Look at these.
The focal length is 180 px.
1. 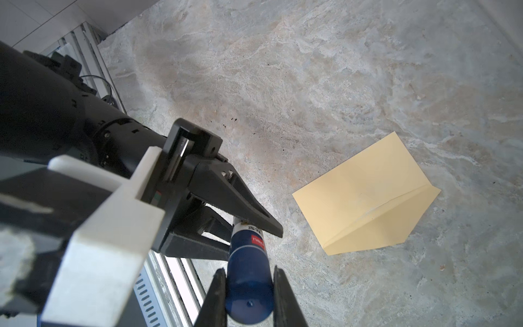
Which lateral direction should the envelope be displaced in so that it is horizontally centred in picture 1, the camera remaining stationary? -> left
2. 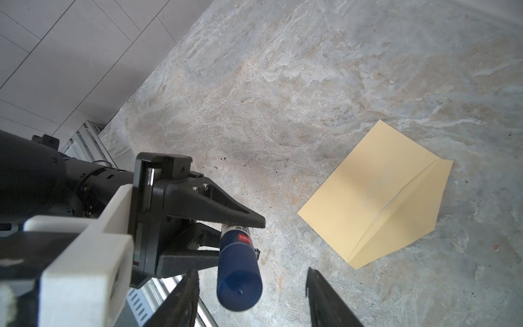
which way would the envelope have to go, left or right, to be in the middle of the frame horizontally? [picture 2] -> left
